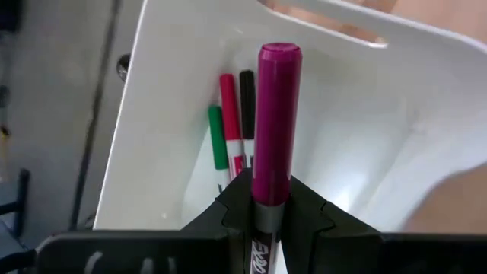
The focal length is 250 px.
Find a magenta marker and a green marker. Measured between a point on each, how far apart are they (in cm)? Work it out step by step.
Magenta marker: at (279, 55), depth ≈ 5.7 cm
Green marker: at (221, 159), depth ≈ 18.2 cm
Gap across the image ≈ 4.3 cm
Depth gap = 18.2 - 5.7 = 12.5 cm
Straight-line distance = √(gap across the image² + depth gap²) = √(4.3² + 12.5²) = 13.2 cm
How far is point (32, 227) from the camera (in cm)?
223.6
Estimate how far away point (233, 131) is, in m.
0.174
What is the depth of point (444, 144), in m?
0.131
